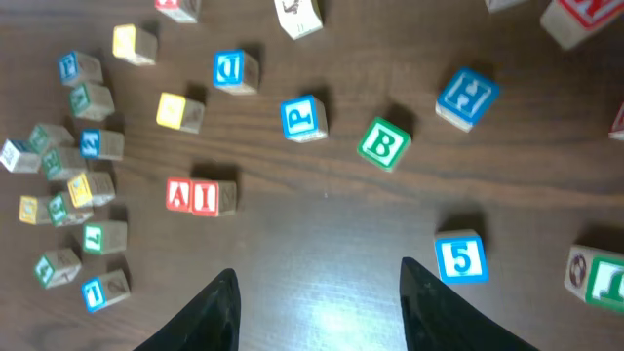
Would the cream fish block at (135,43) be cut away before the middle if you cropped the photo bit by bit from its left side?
yes
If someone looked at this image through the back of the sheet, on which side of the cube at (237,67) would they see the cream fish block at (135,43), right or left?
right
